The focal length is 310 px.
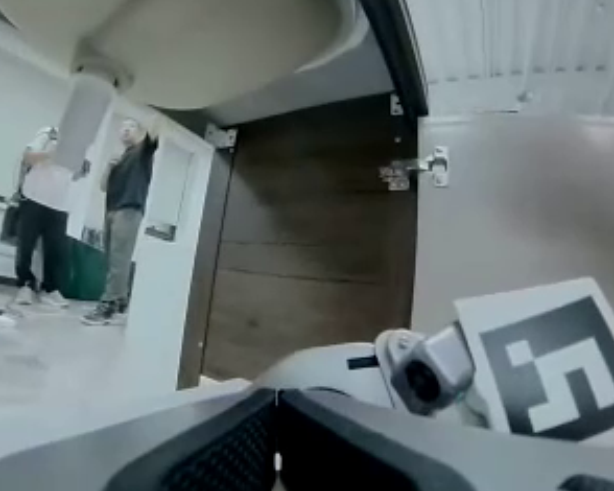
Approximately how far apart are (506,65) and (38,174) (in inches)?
172.48

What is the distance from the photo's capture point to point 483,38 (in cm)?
250.2

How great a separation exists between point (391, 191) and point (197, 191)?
15.653 ft

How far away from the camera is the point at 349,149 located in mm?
530

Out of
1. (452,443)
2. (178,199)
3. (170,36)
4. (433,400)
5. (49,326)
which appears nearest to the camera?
(452,443)

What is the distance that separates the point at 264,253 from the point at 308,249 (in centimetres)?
9.1

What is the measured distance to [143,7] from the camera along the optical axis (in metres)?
0.217

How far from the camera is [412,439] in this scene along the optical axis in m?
0.073

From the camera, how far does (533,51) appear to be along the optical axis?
2.423m

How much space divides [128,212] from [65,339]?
3.338 feet

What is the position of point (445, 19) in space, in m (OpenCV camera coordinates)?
(1.286, -1.983, 2.387)

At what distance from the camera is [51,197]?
77.55 inches

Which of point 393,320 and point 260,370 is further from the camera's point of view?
point 260,370

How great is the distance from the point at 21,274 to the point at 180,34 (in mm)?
2691

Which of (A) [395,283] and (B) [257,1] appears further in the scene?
(A) [395,283]

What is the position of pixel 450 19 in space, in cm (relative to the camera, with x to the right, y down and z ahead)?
(131.8, -197.4, 237.1)

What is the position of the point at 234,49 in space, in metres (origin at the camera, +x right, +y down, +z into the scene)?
(-0.075, -0.218, 0.309)

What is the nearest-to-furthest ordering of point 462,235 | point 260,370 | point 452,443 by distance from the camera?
point 452,443
point 462,235
point 260,370

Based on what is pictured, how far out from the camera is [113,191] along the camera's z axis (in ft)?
6.698

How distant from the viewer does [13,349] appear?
90.3 cm

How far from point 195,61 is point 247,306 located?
0.421 metres

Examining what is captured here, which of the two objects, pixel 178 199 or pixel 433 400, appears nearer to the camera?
pixel 433 400

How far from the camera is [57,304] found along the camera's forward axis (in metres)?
2.105
